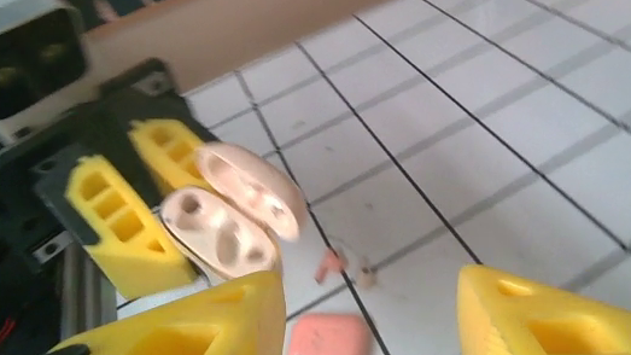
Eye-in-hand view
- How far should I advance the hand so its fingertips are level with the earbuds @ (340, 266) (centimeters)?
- Looks like 24.2 cm.
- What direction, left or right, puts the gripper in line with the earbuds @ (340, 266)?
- Going by the photo, left.
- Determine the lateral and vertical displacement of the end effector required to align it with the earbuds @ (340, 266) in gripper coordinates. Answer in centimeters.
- It's 1.8 cm to the left and 22.5 cm down in the gripper's frame.
